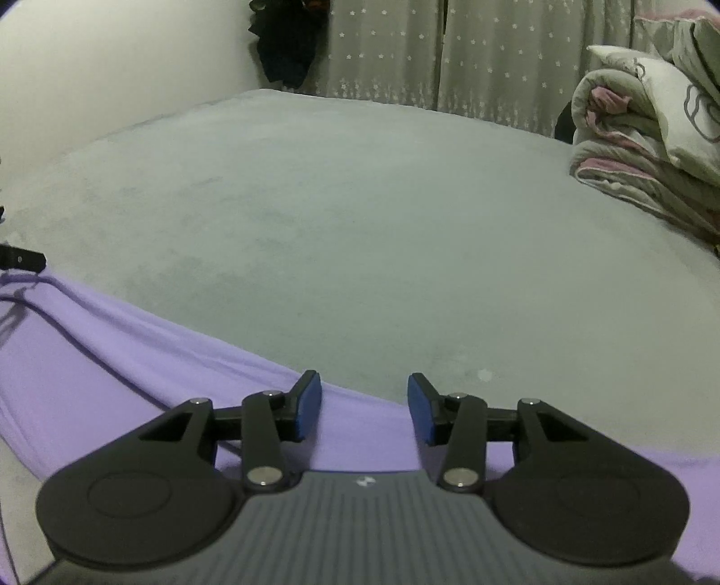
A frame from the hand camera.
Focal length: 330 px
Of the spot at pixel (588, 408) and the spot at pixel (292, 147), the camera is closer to the spot at pixel (588, 408).
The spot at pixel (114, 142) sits 69.1 cm from the camera.
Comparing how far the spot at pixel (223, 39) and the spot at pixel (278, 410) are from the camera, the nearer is the spot at pixel (278, 410).
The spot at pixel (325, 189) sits 35.4 cm from the camera.
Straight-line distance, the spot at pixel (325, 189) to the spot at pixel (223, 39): 210.0 cm.
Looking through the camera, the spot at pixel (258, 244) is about 25.7 cm away.
